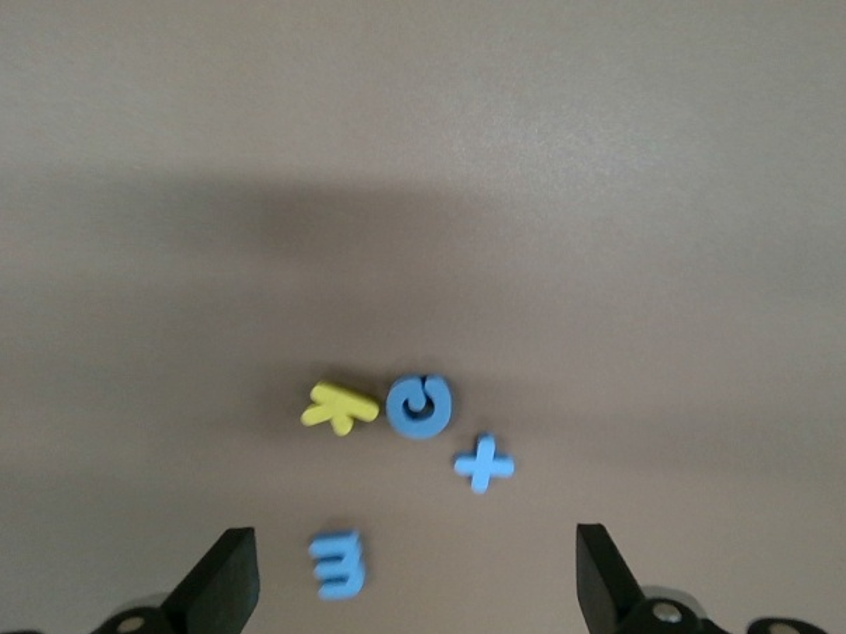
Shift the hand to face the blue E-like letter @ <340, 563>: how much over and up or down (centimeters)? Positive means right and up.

[-4.8, -7.4]

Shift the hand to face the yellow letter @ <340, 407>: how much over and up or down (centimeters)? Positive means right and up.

[-4.2, 1.5]

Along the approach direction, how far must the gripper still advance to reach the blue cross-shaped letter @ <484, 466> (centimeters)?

10.8

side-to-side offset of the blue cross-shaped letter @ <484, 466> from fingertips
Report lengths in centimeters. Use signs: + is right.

2.8

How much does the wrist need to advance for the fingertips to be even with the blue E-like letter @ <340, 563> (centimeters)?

11.7

